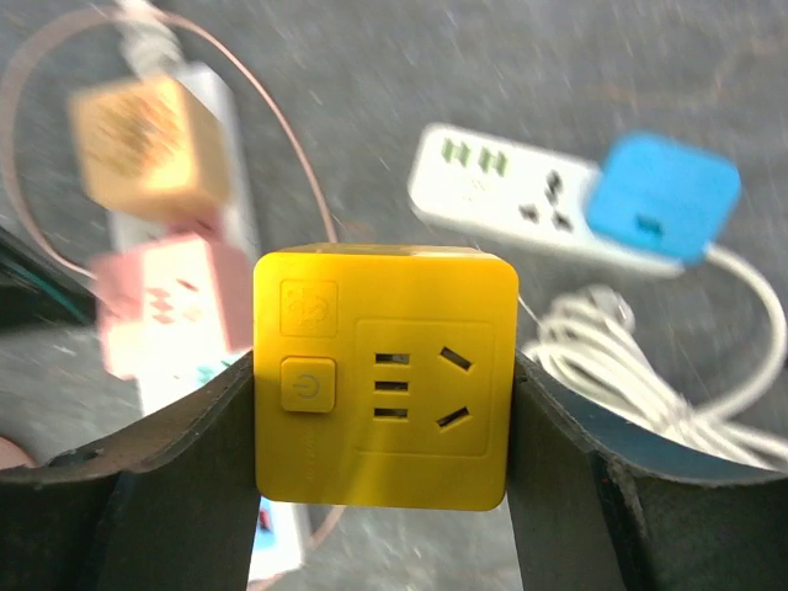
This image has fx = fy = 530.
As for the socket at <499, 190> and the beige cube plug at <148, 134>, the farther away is the socket.
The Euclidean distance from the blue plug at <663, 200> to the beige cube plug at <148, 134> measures twenty-six centimetres.
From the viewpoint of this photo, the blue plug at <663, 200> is twenty-seven centimetres away.
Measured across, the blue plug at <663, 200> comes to seven centimetres.
